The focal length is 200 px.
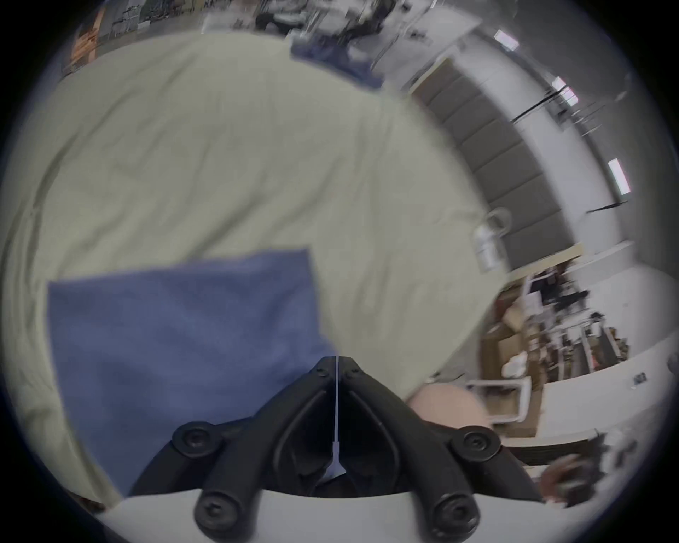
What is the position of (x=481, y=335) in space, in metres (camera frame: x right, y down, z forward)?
(1.118, 0.497, 1.279)

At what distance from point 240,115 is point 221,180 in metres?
0.116

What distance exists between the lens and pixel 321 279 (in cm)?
18.3

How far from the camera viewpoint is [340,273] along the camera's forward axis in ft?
0.643

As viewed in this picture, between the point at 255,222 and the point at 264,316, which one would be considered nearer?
the point at 264,316

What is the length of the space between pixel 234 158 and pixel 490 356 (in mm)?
1731

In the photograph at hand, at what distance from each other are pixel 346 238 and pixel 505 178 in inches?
34.06

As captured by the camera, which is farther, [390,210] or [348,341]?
[390,210]

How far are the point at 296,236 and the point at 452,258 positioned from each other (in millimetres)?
308

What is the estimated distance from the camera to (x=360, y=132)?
30.4 cm

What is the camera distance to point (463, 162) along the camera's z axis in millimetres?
723

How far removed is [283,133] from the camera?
0.208m

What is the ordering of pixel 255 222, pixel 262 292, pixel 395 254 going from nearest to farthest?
pixel 262 292
pixel 255 222
pixel 395 254

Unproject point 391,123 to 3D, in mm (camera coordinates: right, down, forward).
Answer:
(129, -372, 404)

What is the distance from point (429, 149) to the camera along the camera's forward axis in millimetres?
498

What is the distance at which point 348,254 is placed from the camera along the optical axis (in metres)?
0.208

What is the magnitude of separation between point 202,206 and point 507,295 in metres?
2.071

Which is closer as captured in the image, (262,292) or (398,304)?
(262,292)

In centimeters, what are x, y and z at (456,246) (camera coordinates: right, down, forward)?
(24.6, -5.4, 37.6)

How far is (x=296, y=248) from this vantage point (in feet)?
0.570

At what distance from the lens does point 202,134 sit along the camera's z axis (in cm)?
14.9

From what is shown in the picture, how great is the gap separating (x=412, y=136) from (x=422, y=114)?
1.466 feet

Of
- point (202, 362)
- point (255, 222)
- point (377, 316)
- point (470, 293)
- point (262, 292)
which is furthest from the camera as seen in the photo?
point (470, 293)
